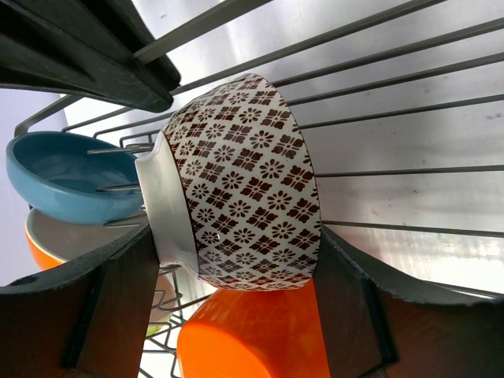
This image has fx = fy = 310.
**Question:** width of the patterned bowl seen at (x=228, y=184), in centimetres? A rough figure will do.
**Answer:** 7 cm

